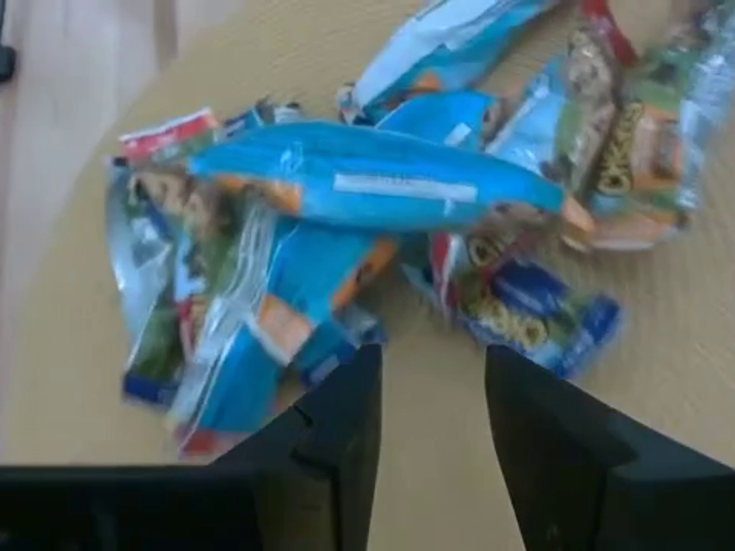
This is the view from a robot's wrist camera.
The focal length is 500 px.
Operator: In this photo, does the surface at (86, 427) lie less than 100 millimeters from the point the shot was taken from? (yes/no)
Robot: No
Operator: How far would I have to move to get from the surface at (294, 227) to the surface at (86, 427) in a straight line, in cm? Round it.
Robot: 15 centimeters
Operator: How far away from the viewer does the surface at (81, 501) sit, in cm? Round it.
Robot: 4 centimeters
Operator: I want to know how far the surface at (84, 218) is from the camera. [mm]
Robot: 274 millimeters
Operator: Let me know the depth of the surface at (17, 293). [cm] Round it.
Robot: 27 centimeters
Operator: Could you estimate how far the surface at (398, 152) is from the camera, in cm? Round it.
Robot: 16 centimeters
